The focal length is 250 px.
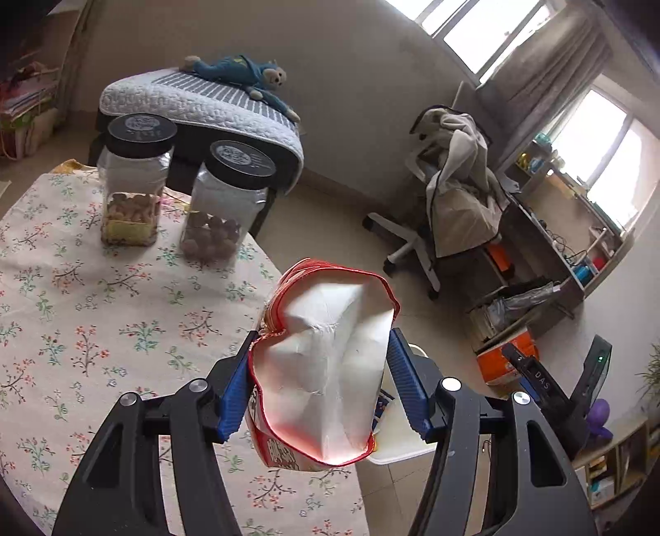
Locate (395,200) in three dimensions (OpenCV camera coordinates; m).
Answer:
(0.435, -0.448, 1.486)

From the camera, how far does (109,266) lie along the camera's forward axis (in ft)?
0.805

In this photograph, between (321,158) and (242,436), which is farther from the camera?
(321,158)

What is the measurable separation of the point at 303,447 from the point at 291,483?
22.1 centimetres

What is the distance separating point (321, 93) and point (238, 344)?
43.42 inches

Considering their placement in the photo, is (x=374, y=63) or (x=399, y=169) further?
(x=399, y=169)

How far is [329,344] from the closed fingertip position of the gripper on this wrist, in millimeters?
34

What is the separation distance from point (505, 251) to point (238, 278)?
161.7 centimetres

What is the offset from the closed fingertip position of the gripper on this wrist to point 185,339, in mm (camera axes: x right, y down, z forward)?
(-165, 44, 133)

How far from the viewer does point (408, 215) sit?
1.456 meters

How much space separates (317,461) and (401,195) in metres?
1.549

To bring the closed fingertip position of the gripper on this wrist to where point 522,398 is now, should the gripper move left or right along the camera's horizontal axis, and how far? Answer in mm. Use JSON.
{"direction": "right", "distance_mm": 67}

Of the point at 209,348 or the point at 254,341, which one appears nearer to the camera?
the point at 254,341

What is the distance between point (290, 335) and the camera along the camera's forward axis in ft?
0.329

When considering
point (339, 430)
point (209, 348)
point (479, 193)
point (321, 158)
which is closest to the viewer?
point (339, 430)

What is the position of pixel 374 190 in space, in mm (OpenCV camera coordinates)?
(294, -491, 1444)

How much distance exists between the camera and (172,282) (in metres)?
0.294

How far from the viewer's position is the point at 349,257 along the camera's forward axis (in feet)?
3.551

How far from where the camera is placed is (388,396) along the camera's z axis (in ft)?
1.705

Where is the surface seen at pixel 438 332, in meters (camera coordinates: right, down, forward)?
(0.542, 0.282, 1.110)

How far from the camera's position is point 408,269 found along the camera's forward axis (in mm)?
1328

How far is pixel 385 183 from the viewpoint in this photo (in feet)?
4.648

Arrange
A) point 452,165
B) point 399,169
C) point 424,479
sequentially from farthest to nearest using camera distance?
point 399,169 > point 452,165 > point 424,479

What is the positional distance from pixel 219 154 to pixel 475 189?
45.03 inches

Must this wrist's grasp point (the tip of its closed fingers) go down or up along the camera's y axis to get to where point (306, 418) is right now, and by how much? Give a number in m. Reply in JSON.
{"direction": "down", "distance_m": 0.020}

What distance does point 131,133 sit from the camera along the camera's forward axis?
187 mm

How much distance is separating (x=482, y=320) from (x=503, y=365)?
292mm
